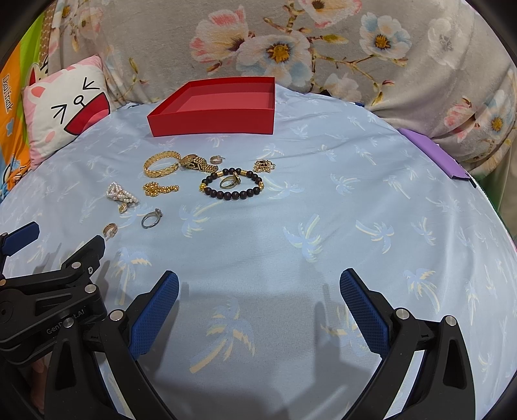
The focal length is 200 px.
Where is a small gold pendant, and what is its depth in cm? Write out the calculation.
Pixel: (264, 165)
Endpoints: (253, 166), (275, 165)
Span in pixels = sqrt((275 - 253)**2 + (166 - 165)**2) = 22 px
Physical span ~ 2.9 cm
Distance = focal length * physical span / span in pixels = 200 * 2.9 / 22 = 26.4 cm
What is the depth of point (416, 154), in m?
0.36
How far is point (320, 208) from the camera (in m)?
0.20
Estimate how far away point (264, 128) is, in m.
0.32
